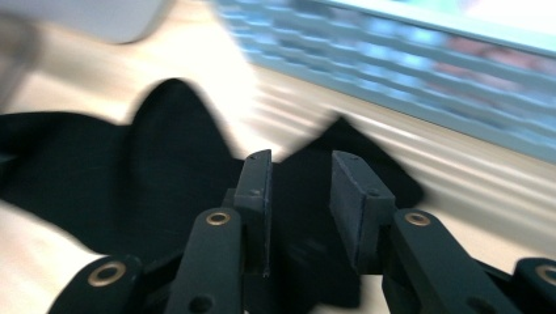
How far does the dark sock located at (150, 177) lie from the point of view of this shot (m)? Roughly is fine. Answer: Approximately 0.19 m
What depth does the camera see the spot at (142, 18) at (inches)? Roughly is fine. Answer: Approximately 9 in
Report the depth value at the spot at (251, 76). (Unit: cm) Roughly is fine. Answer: Approximately 19 cm
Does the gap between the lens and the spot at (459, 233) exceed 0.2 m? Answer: No
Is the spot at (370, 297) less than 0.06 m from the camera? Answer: No
